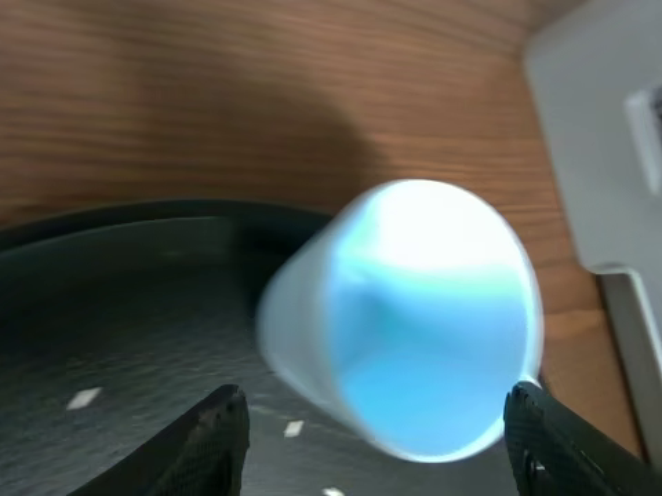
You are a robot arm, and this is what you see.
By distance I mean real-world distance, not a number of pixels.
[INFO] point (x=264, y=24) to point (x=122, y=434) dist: 18.5cm.
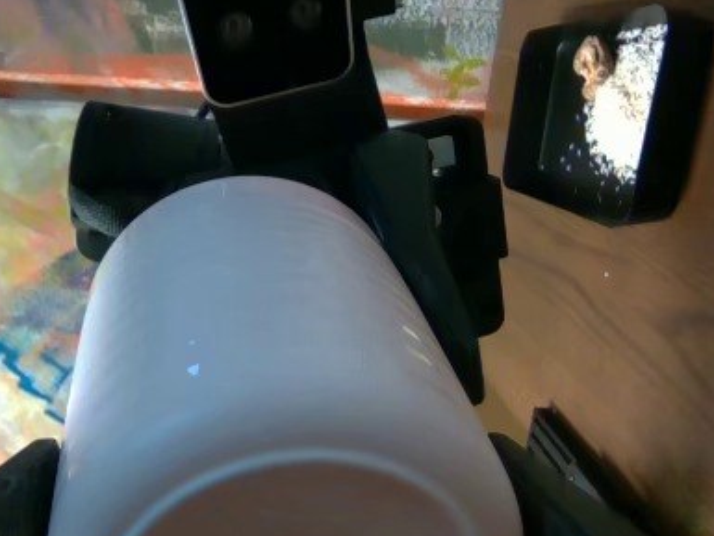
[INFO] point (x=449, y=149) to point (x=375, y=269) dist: 9.6cm.
